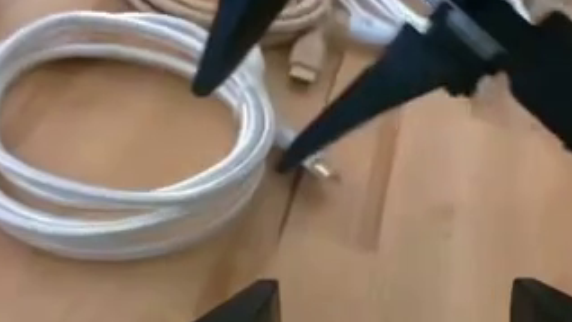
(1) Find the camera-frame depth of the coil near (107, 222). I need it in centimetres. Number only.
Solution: 23.0
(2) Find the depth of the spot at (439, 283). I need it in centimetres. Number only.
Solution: 26.1
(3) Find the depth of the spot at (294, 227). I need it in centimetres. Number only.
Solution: 26.5
